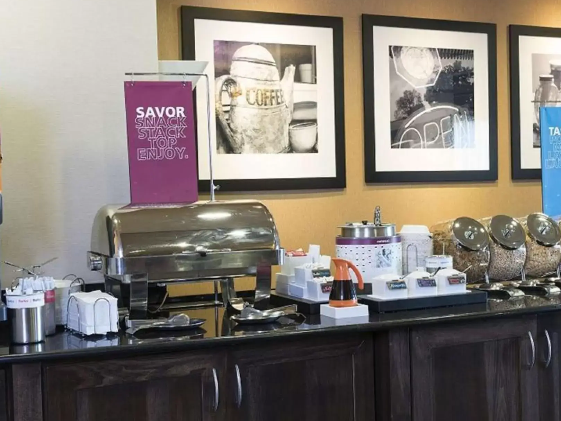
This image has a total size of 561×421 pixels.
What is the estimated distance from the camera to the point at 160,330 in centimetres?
304

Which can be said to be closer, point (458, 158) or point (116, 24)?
point (116, 24)

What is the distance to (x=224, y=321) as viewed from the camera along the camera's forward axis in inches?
127

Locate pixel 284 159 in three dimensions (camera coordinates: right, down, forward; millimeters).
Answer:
(25, -291, 5072)

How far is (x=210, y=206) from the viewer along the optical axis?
333 centimetres

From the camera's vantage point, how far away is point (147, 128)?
135 inches

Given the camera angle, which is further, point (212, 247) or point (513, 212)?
point (513, 212)

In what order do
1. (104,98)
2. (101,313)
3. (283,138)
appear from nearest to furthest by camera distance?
(101,313)
(104,98)
(283,138)

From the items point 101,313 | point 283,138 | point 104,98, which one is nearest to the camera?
point 101,313

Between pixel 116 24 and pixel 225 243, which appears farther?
pixel 116 24

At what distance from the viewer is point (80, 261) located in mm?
3787

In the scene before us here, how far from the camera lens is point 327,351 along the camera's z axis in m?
3.06

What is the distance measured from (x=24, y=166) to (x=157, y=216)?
763 millimetres

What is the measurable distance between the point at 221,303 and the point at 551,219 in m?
1.59

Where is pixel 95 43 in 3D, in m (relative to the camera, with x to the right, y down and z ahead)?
(-0.77, -0.70, 3.80)

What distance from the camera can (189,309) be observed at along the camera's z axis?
3556 millimetres

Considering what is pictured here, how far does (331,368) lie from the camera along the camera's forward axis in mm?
3069

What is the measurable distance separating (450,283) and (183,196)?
1096mm

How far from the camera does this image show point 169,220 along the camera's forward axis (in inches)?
128

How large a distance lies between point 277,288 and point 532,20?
3082 mm

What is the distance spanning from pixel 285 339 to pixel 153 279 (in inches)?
21.2

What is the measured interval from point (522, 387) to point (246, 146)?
227cm

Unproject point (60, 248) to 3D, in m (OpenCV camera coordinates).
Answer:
(-0.90, 0.16, 3.75)
